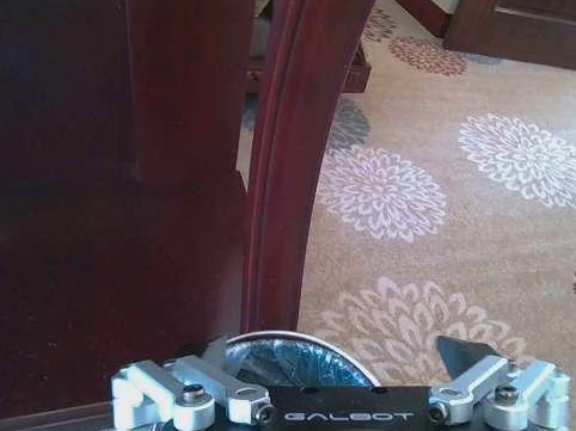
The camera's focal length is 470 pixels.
Measure the surface at x=508, y=74 to the surface at x=417, y=112, straight line. Use m.
about 0.59 meters
distance from the surface at x=100, y=332 to the surface at x=350, y=124 (m)?
about 0.84 meters
distance from the surface at x=4, y=236 to the surface at x=464, y=91 (m)?
about 1.37 meters
Which is nearer in depth, the surface at x=350, y=124 or the surface at x=508, y=74?
the surface at x=350, y=124
How far does the surface at x=100, y=332 lie from the point of view of this shot (m)?
about 0.64 meters
